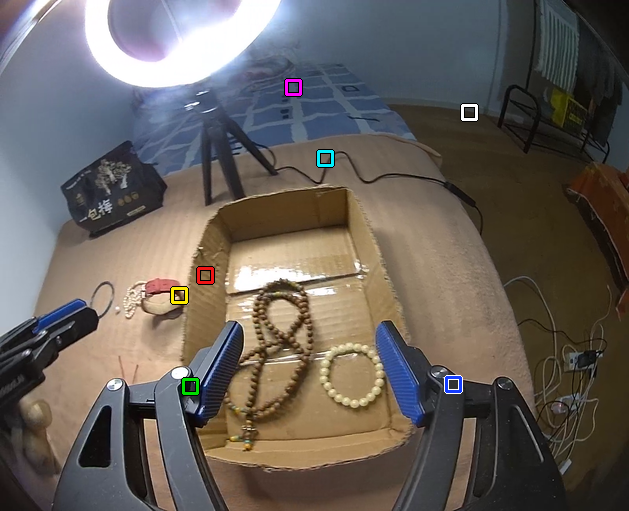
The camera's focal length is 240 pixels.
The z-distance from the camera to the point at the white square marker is 1235 millimeters.
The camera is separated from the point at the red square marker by 240 millimeters.
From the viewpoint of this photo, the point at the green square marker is 68 millimeters away.
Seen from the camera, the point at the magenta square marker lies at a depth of 755 millimeters.
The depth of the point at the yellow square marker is 259 millimeters.
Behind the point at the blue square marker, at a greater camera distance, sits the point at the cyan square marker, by 338 millimeters.
